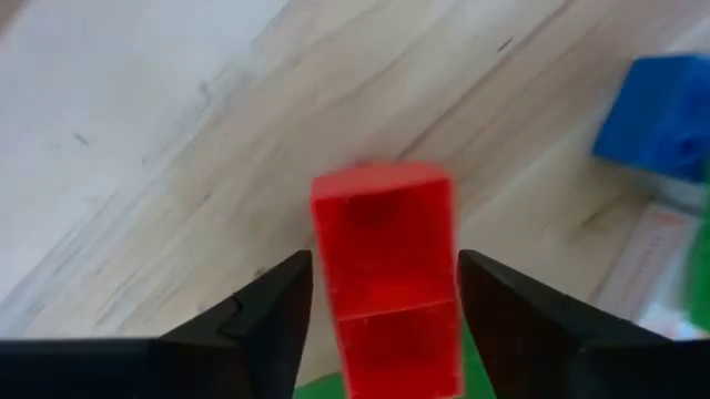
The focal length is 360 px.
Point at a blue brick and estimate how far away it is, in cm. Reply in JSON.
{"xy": [655, 136], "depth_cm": 10.1}
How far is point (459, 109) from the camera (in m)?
0.11
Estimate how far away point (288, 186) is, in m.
0.11
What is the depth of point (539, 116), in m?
0.12
